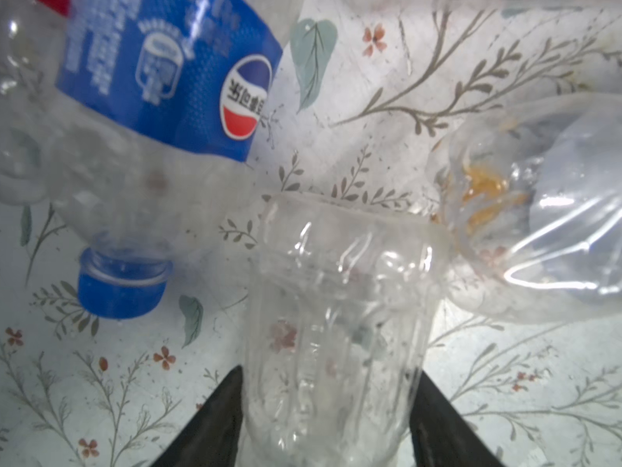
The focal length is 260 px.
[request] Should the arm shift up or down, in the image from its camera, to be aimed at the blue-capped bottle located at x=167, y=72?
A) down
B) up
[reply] B
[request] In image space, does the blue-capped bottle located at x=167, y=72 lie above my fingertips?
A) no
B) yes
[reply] B
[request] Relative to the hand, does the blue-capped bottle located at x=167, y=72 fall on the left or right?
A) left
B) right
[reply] A
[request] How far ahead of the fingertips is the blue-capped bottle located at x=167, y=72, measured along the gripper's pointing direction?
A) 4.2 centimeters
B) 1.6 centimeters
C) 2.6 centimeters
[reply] B
